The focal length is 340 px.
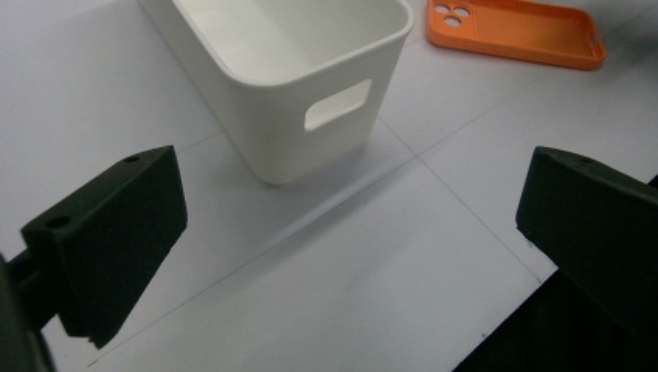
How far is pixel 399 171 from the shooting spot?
228 millimetres

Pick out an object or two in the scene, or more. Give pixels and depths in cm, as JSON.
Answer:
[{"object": "case", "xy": [517, 31], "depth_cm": 31.2}]

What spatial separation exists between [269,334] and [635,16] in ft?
1.471

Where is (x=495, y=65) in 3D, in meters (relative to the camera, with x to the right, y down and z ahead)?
(0.143, -0.103, 0.287)

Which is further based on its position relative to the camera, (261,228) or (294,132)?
(261,228)

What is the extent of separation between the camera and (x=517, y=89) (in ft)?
0.900

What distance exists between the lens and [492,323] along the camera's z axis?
182 millimetres

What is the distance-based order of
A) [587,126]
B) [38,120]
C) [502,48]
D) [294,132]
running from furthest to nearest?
1. [502,48]
2. [587,126]
3. [38,120]
4. [294,132]

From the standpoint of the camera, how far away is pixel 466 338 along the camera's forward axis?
6.96 inches

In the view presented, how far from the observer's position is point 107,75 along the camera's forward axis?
25.5cm

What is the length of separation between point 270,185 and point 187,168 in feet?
0.184

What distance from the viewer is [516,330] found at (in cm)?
18.2

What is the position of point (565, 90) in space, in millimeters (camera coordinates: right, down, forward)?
(196, -79, 277)

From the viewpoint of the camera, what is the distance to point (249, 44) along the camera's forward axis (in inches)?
10.99

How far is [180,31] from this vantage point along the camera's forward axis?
0.582ft

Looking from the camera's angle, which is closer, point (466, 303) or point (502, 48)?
point (466, 303)

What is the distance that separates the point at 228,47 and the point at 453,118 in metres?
0.189

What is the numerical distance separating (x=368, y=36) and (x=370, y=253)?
0.127m
